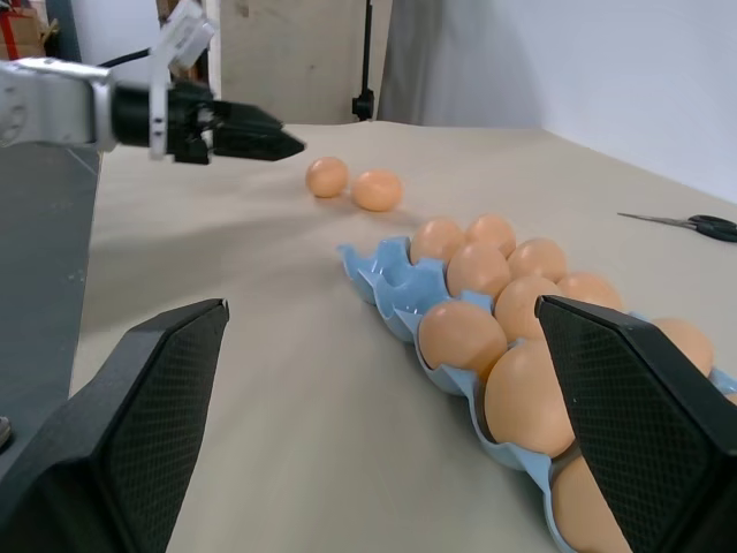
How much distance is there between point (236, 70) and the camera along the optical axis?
104.2cm

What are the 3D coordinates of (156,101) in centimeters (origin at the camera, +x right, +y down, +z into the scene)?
(-14.9, -12.4, 32.7)

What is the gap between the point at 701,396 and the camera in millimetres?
62

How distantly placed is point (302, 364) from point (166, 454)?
19.3 cm

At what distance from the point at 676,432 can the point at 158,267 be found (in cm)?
33.4

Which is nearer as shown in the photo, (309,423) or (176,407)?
(176,407)

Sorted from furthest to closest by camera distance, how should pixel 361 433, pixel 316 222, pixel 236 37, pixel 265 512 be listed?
pixel 236 37 → pixel 316 222 → pixel 361 433 → pixel 265 512

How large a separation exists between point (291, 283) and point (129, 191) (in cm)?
22.6

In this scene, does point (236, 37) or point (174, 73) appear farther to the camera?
point (236, 37)

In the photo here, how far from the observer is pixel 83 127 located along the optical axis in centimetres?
32.3

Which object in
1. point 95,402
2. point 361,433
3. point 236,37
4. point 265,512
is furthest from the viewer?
point 236,37

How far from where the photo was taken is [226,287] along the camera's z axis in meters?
0.321

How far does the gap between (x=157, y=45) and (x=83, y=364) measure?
22.5cm

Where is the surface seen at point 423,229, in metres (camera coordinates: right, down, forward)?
(0.044, -0.033, 0.337)

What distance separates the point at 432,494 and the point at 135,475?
0.166 m

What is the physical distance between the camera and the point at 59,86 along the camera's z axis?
0.995ft

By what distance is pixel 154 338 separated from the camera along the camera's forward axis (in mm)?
72

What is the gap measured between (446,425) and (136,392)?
0.197m

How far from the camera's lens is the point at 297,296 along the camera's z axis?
0.320 meters

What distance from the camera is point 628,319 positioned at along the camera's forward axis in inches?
3.16

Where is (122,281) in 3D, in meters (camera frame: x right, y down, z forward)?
(-0.166, 0.005, 0.313)

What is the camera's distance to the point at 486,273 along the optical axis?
11.37 inches

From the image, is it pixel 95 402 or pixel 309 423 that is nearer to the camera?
pixel 95 402
